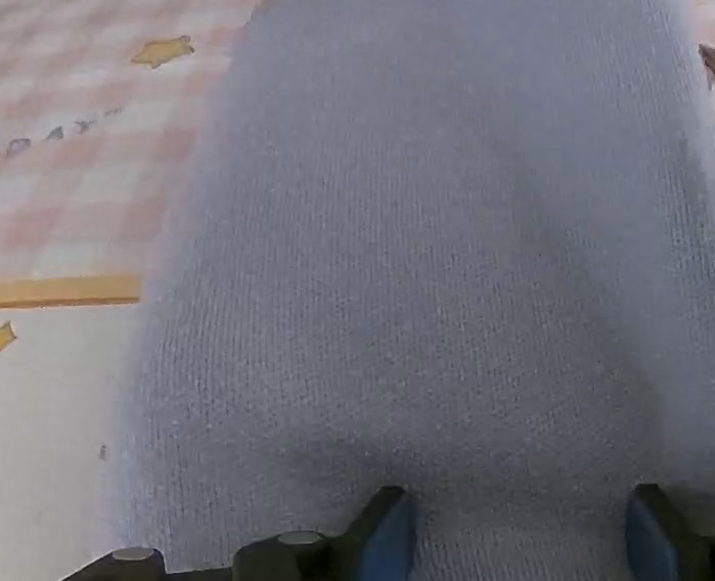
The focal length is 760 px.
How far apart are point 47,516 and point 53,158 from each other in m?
0.191

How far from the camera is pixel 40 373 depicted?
245 mm

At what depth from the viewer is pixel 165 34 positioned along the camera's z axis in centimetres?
42.3

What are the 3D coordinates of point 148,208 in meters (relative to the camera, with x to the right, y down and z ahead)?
(-0.086, -0.033, 0.303)

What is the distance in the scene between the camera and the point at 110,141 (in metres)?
0.343

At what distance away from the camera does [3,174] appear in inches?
13.27

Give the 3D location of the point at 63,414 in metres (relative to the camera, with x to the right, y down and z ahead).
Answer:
(-0.096, 0.038, 0.232)

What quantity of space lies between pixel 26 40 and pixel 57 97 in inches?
4.17

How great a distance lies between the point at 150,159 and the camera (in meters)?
0.328

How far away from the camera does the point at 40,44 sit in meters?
0.442

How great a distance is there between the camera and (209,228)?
185mm

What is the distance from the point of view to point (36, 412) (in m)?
0.234

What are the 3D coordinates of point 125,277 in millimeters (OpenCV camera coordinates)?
(-86, -5, 274)

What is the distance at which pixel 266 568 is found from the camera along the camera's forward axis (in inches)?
3.63

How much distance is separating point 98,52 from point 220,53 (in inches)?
3.28
